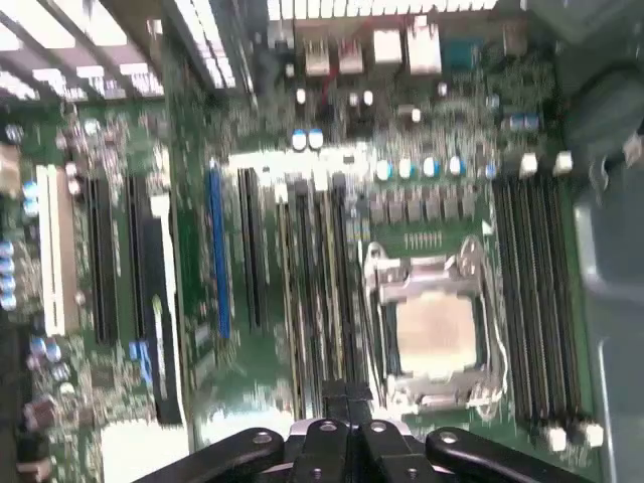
> how far away is pixel x=111, y=140 from the camera in this shot
About 0.221 m
> how far is it pixel x=245, y=105 to pixel x=533, y=344
About 0.213 m
> Estimate the camera's range to pixel x=533, y=344.
About 0.223 m
